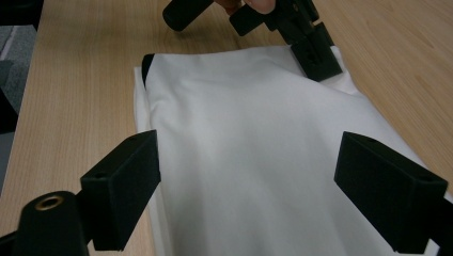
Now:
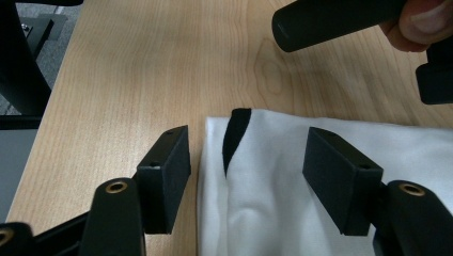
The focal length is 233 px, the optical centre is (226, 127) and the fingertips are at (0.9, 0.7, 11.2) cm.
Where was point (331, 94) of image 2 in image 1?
[213, 50]
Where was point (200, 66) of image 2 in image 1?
[128, 45]
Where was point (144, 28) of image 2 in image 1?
[87, 29]
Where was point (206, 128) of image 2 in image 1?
[135, 75]
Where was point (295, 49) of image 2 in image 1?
[182, 28]
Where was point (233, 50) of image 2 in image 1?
[149, 34]
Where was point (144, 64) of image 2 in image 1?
[91, 49]
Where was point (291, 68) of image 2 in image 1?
[188, 40]
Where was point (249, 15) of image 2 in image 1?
[158, 14]
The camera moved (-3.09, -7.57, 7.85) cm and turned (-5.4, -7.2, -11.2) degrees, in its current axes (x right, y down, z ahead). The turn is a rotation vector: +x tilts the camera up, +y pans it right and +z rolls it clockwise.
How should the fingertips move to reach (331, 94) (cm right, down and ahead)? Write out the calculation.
In image 1: (213, 50)
Lens distortion: small
With the camera's turn undone = (213, 50) rotated by (5.4, 7.2, 11.2) degrees = (260, 26)
Shift in x = 260 - 331 = -71 px
Pixels from centre = 260 - 226 = 34 px
Depth = (focal length * move right - pixels from centre * move ahead) / shift = (233 * (-3.09) - 34 * 7.85) / (-71) = (-719.97 - 266.9) / (-71) = -986.87 / (-71) = 13.9 cm
Right of the camera = (x - centre x) * depth / focal length = (331 - 226) * 13.9 / 233 = 6.3 cm
Down from the camera = (y - centre y) * depth / focal length = (94 - 127) * 13.9 / 233 = -2.0 cm
Offset = (right, down, depth) - fingertips = (6.3, -2.0, 13.9) - (0.9, 0.7, 11.2) = (5.4, -2.7, 2.7) cm
Would the fingertips close on that exact spot? no
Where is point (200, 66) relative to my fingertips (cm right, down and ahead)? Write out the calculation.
In image 1: (128, 45)
Lens distortion: small
With the camera's turn undone = (128, 45) rotated by (5.4, 7.2, 11.2) degrees = (177, 8)
Shift in y = 8 - 66 = -58 px
Pixels from centre = 8 - 127 = -119 px
Depth = (focal length * move down - pixels from centre * move ahead) / shift = (233 * (-7.57) - (-119) * 7.85) / (-58) = (-1763.81 - (-934.15)) / (-58) = -829.66 / (-58) = 14.3 cm
Right of the camera = (x - centre x) * depth / focal length = (200 - 226) * 14.3 / 233 = -1.6 cm
Down from the camera = (y - centre y) * depth / focal length = (66 - 127) * 14.3 / 233 = -3.7 cm
Offset = (right, down, depth) - fingertips = (-1.6, -3.7, 14.3) - (0.9, 0.7, 11.2) = (-2.5, -4.4, 3.1) cm
Would the fingertips close on that exact spot? no
